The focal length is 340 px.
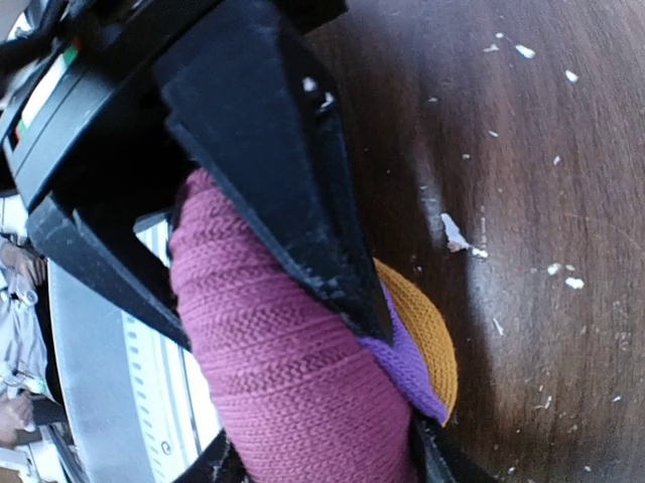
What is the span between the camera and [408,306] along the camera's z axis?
8.5 cm

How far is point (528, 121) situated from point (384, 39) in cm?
5.6

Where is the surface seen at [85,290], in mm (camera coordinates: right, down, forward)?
(-247, 53, 288)

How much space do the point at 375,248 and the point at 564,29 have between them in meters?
0.087

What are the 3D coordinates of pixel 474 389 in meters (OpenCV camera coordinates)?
(0.041, 0.042, 0.083)

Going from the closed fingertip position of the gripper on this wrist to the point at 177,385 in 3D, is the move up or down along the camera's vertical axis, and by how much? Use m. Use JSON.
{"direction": "down", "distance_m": 0.029}

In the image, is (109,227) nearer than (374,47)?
Yes

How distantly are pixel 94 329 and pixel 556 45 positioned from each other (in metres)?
0.381

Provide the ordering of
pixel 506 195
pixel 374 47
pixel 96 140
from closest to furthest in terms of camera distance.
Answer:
pixel 96 140 → pixel 506 195 → pixel 374 47

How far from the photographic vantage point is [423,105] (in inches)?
3.68

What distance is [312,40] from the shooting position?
0.120 metres

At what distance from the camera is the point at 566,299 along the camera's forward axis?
7.0 cm

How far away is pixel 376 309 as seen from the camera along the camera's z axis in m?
0.069

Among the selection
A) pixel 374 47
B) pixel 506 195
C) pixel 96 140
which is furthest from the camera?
pixel 374 47

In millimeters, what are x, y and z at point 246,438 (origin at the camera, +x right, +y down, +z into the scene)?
(-17, 41, 62)

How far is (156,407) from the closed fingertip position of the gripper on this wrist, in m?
0.158

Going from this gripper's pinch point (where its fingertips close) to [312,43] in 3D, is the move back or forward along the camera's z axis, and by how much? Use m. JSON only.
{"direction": "forward", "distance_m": 0.028}

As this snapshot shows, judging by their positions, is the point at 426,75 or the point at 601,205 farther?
the point at 426,75

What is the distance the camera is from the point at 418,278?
9.4 cm

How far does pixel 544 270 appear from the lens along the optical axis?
0.073 meters

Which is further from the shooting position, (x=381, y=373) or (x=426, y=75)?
(x=426, y=75)

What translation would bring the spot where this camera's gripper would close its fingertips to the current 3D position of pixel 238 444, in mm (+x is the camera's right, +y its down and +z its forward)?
(-21, -10, -28)

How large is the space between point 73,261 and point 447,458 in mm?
96

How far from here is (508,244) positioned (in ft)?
0.260

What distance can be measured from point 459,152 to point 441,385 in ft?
0.206

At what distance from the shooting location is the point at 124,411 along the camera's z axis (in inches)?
9.08

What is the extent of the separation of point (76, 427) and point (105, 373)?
0.313 meters
